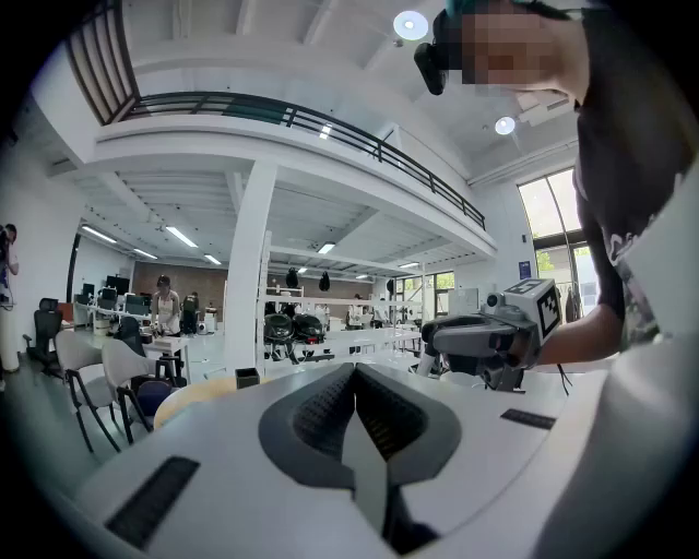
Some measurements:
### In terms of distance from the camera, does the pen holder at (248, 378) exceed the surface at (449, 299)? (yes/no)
no

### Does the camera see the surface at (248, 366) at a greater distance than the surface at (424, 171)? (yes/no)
no

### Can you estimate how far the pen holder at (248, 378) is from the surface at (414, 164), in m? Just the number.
3.64

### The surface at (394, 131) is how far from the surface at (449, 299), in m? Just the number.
4.70

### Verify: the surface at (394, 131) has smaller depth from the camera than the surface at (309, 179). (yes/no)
no

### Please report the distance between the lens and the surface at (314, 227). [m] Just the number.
3.25

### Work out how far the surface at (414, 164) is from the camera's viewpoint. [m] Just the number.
2.59

